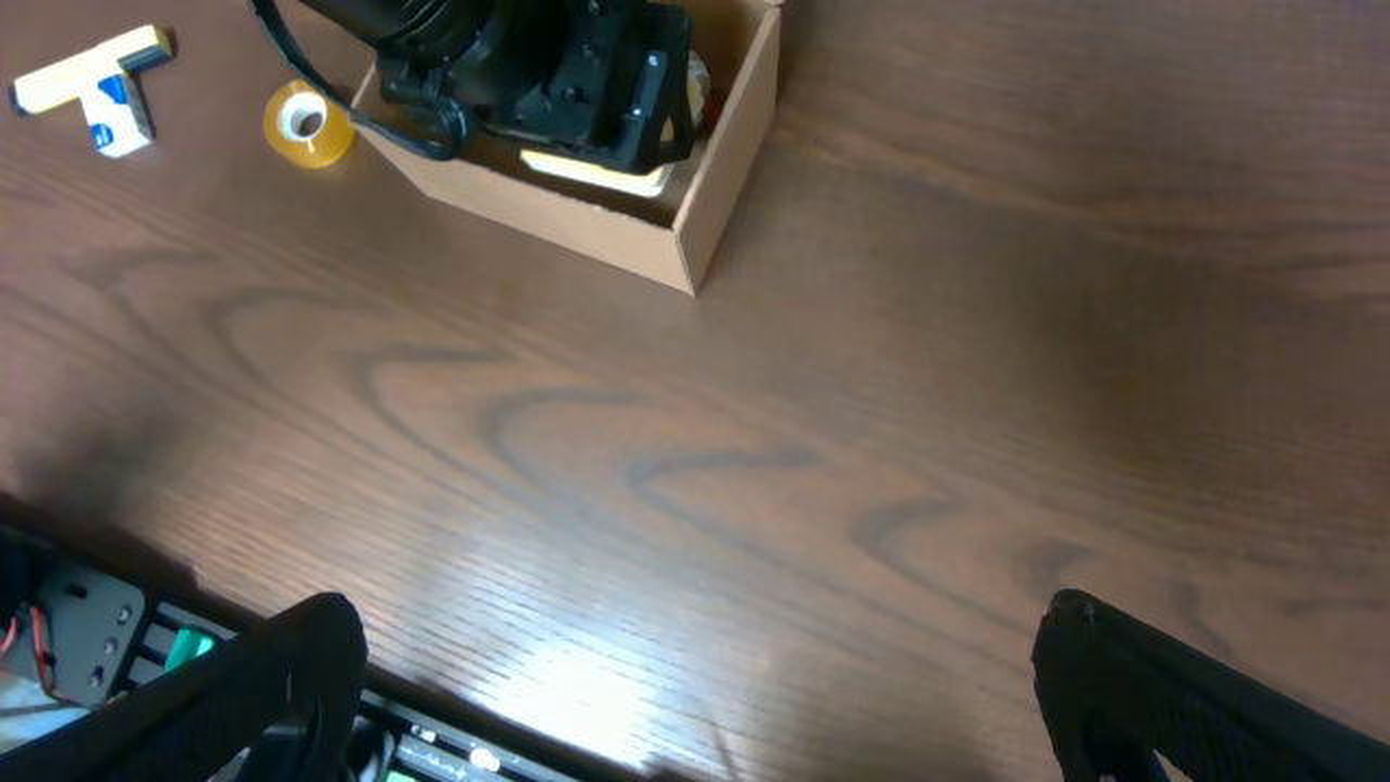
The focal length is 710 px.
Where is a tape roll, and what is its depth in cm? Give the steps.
Pixel: (311, 131)
Opposite edges: (269, 100), (342, 155)
Apparent size = sqrt((342 - 269)^2 + (155 - 100)^2) = 91 px
Actual size ≈ 6.0 cm
Depth = focal length * actual size / apparent size = 710 * 6.0 / 91 = 46.8 cm
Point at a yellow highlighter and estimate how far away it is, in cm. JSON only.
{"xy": [90, 77], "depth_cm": 49.0}
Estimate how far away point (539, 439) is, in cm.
43.0
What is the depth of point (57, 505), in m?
0.453
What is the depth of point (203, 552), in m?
0.438
